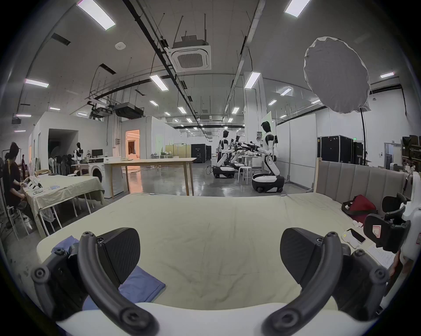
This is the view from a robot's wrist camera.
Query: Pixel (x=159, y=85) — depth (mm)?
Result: It's roughly 3630 millimetres from the lens.
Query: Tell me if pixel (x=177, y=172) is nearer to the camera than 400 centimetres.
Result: No
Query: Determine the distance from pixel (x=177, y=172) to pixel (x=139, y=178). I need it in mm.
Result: Best guess: 1650 millimetres.
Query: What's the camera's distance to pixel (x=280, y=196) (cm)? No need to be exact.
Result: Close to 104 centimetres.
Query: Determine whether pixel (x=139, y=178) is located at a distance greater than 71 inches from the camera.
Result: Yes
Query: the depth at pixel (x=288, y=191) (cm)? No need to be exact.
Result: Looks like 238 centimetres.
